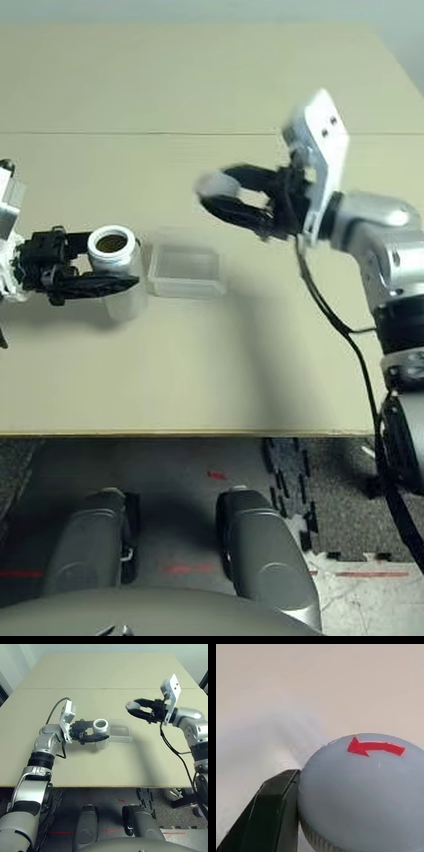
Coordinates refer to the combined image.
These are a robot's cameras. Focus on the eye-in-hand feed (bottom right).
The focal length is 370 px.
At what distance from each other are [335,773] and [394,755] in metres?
0.02

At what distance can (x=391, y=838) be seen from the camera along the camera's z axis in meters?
0.11

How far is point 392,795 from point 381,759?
0.01 meters

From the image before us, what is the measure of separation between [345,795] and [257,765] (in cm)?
17.7

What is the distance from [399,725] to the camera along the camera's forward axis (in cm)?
30.8

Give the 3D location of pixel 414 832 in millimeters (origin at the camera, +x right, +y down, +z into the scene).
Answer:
(28, 25, 108)

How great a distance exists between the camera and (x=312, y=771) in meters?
0.12

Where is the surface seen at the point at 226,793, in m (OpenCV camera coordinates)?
(-0.065, 0.033, 0.267)

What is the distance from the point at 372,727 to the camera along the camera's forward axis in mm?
306

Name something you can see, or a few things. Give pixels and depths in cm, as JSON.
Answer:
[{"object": "grey cap", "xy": [377, 802], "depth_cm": 11.2}]

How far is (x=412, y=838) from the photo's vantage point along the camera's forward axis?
0.11 metres

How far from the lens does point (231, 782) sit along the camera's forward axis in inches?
10.78

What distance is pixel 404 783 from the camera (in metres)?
0.12

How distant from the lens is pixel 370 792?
0.11 metres

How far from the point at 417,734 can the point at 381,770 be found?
19.2 cm
